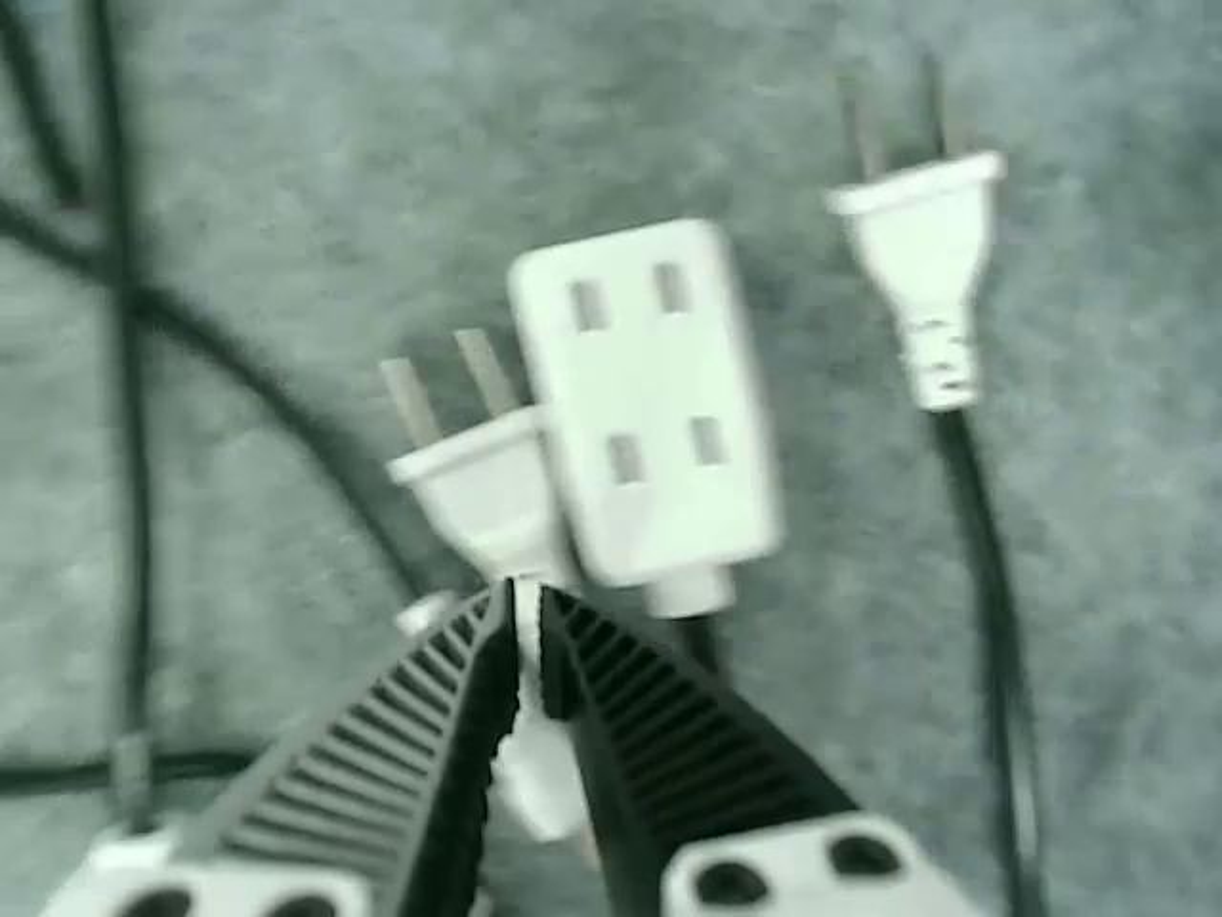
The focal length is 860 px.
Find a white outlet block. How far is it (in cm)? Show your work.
Position in the image: (631, 316)
Edge pixels: (611, 236), (690, 569)
Size in the image = sqrt((690 - 611)^2 + (569 - 236)^2) = 342 px
Physical size ≈ 4.7 cm
Distance from the camera = focal length * physical size / size in the image = 860 * 4.7 / 342 = 11.8 cm
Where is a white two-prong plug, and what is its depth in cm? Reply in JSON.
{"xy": [919, 224], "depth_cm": 13.0}
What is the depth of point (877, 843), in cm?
7.6
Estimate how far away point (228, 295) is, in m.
0.130
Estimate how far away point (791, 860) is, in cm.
7.4
